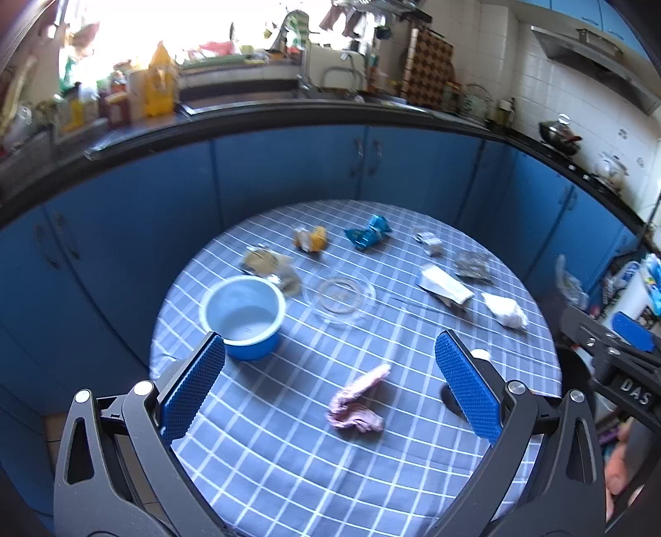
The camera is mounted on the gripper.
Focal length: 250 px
Depth estimate for point 303,187, please. Round it. Write numbers in words.
Fifty-seven centimetres
Could you estimate how far point 177,381 is from the camera? Round it. Write numbers in words.
Seven centimetres
In the actual world, point 303,187 is how far from point 418,294? Round it. Write numbers in words.
Thirty-seven centimetres
Out of point 418,294 and point 311,197, which is closer in?
Point 418,294
How far back from the lens is point 223,277? Round it. Write numbers in words.
Thirty-three centimetres
how far away is point 372,276 from the camera in this shot
Round it. Write numbers in words.
Thirty-six centimetres
